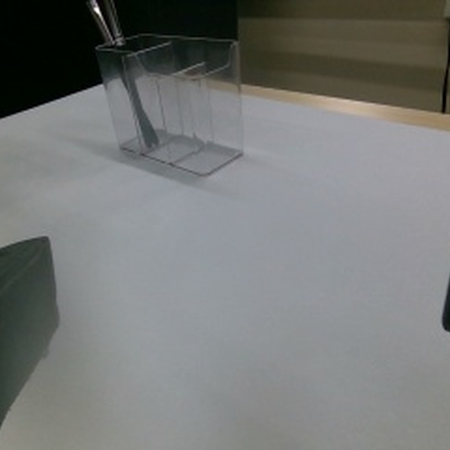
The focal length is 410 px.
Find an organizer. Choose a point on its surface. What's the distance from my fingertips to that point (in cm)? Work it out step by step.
Where the fingertips would meet: at (245, 247), depth ≈ 11.2 cm
Organizer: at (171, 75), depth ≈ 32.1 cm
Forward = object depth − fingertip depth = 32.1 − 11.2 = 20.9 cm
Right of the fingertips ≈ -4.1 cm
Down from the fingertips ≈ -12.3 cm
Total distance = √(forward² + right² + down²) = √(20.9² + (-4.1)² + (-12.3)²) = 24.6 cm
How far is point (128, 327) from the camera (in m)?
0.223
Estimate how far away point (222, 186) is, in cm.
34.1
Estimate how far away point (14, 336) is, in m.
0.071
